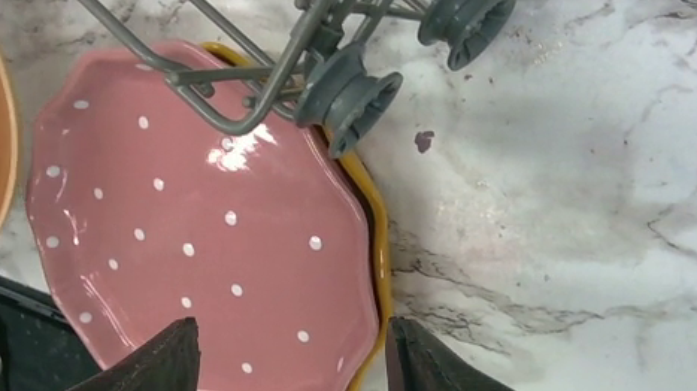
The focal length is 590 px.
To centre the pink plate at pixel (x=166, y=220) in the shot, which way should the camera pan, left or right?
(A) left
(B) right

A

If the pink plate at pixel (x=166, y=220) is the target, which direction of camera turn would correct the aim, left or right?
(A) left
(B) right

A

